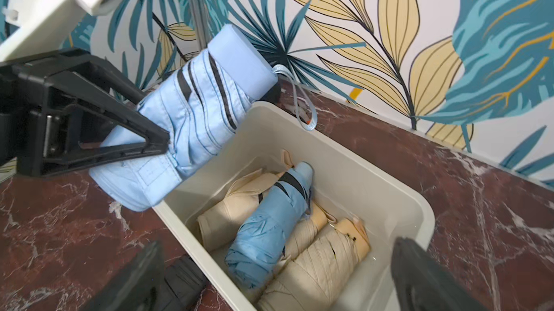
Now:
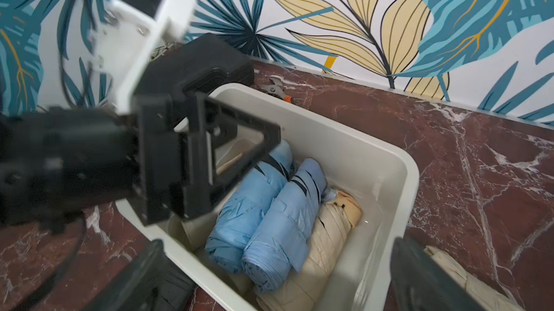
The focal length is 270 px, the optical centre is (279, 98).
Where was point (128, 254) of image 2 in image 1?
[143, 244]
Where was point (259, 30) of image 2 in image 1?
[290, 52]
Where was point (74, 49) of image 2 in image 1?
[120, 43]
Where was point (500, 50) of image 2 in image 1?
[528, 112]
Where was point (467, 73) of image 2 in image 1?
[492, 128]
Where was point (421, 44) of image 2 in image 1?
[448, 92]
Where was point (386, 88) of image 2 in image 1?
[408, 128]
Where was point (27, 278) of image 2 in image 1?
[51, 249]
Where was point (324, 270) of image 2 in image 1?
[329, 299]
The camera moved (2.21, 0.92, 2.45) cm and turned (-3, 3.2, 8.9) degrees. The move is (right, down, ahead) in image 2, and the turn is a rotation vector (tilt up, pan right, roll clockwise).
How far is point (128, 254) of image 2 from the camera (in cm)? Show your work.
In image 1: (143, 244)
Lens distortion: small, but non-square pixels can throw off triangulation
Estimated depth ≈ 40.0 cm
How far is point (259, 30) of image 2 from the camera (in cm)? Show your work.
In image 1: (290, 52)
Lens distortion: small
Corrected for the turn = (290, 52) rotated by (3, -3.2, -8.9) degrees = (267, 37)
Disparity in x = 267 - 259 = 8 px, too small to triangulate
Estimated depth ≈ 69.3 cm
